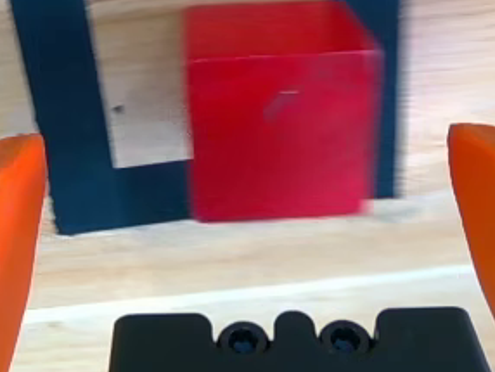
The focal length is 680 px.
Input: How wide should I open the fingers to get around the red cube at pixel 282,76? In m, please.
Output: 0.040 m
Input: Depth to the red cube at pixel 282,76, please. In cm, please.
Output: 14.0 cm
